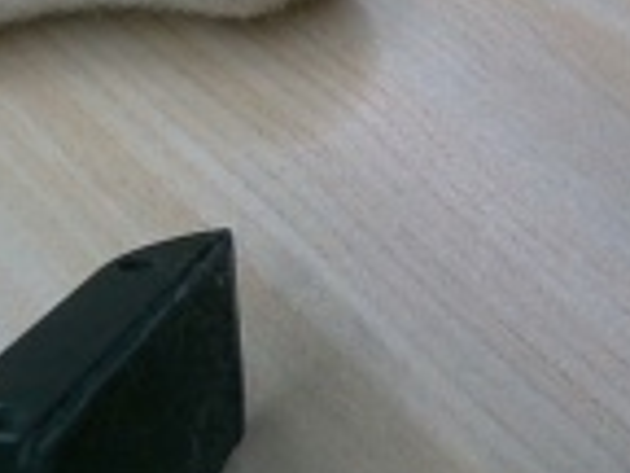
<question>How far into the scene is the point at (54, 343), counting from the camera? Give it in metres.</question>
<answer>0.073 m</answer>
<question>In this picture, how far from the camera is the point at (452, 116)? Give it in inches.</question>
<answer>4.8 in</answer>
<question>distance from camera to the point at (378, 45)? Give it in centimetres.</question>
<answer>12.9 cm</answer>
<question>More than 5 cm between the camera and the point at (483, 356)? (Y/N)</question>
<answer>Y</answer>
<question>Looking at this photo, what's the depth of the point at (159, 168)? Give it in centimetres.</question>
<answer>12.6 cm</answer>
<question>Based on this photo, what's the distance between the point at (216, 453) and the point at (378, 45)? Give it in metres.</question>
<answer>0.059 m</answer>
